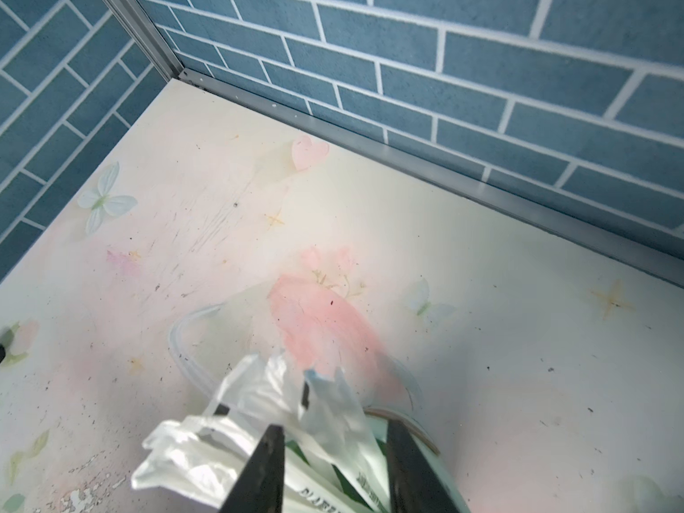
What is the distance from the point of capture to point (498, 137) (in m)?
0.284

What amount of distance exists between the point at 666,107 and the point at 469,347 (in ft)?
0.647

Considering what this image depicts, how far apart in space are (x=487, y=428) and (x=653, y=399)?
12.1cm

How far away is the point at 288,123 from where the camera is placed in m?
0.421

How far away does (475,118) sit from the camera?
28.1 cm

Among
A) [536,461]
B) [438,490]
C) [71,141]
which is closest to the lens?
[438,490]

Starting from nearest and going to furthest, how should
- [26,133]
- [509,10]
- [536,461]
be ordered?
1. [509,10]
2. [536,461]
3. [26,133]

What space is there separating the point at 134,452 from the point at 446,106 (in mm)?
442

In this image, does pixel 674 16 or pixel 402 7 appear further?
pixel 402 7

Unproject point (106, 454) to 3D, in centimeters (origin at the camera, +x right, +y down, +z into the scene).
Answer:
(-24.6, 19.2, 29.6)

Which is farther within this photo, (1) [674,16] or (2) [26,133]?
(2) [26,133]

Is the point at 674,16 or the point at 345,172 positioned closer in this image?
the point at 674,16

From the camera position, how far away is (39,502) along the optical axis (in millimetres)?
291

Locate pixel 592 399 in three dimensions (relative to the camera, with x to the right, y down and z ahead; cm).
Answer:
(19.4, 10.3, 24.1)

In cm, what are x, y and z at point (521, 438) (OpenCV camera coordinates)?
(13.9, 13.3, 24.0)

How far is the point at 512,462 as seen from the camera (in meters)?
0.236

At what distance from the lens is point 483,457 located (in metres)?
0.240

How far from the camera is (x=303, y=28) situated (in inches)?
12.03

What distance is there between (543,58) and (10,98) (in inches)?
24.42

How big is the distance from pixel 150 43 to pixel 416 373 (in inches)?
23.78

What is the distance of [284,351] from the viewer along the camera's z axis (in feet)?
0.988

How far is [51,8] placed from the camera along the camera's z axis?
0.391m

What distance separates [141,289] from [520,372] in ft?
1.367
